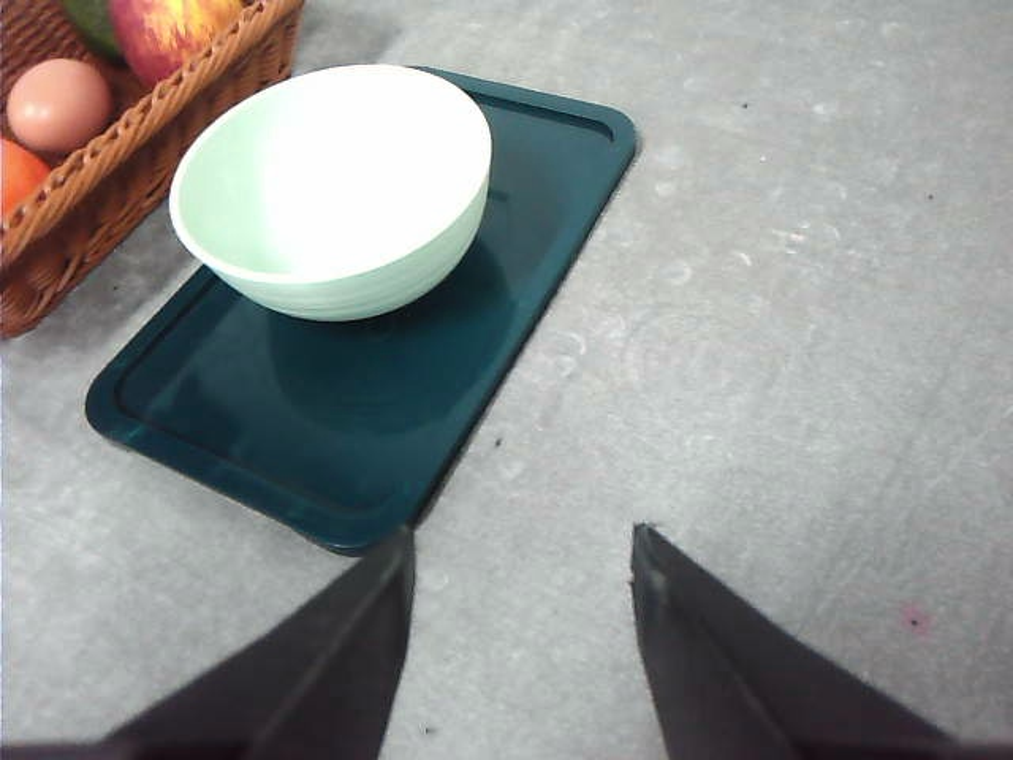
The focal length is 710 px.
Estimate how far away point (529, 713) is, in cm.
23.3
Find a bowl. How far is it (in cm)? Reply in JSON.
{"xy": [328, 197], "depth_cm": 34.4}
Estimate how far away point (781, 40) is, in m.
0.420
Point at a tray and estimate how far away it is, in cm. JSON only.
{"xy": [333, 426], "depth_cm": 29.5}
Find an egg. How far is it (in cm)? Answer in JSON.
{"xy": [60, 98], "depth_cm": 37.5}
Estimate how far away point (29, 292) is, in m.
0.330
